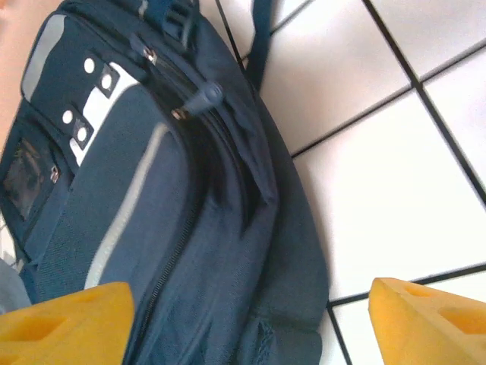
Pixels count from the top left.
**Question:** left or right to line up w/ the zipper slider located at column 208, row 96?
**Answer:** left

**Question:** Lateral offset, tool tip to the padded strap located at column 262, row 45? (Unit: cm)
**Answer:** 1.3 cm right

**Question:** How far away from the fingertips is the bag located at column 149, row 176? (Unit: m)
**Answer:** 0.126 m

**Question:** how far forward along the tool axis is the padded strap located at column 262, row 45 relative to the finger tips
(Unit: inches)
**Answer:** 7.8 in

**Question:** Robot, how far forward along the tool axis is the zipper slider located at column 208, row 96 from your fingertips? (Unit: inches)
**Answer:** 4.7 in

